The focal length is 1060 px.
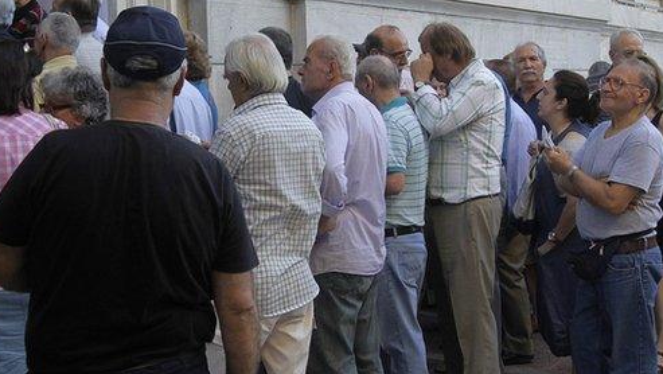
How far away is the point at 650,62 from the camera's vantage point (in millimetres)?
5730

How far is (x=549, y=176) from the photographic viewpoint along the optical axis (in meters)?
6.66

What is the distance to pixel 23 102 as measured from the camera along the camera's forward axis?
4131 millimetres

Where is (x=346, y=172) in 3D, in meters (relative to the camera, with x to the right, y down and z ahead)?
(0.07, -0.07, 4.94)

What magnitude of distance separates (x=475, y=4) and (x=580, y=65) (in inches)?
112

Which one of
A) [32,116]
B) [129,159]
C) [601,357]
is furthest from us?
[601,357]

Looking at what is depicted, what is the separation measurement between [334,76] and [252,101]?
891mm

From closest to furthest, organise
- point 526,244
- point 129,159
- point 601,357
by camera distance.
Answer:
point 129,159 < point 601,357 < point 526,244

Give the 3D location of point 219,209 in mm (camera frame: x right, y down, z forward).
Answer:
(-305, 61, 2887)

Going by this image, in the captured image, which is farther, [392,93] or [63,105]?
[392,93]

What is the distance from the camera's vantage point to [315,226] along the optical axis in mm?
4360

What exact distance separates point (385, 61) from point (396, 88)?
0.50 ft

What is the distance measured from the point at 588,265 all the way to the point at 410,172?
988 mm

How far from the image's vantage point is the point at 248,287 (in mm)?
2993

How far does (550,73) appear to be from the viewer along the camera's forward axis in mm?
11971

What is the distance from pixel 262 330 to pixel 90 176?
177 cm

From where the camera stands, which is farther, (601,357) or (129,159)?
(601,357)

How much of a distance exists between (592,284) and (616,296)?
164mm

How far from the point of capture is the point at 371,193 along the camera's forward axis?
4972mm

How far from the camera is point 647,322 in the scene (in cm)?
532

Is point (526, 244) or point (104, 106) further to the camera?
point (526, 244)

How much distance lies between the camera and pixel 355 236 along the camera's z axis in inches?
192

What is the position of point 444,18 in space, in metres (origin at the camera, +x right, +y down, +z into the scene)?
(1.05, -1.58, 9.99)
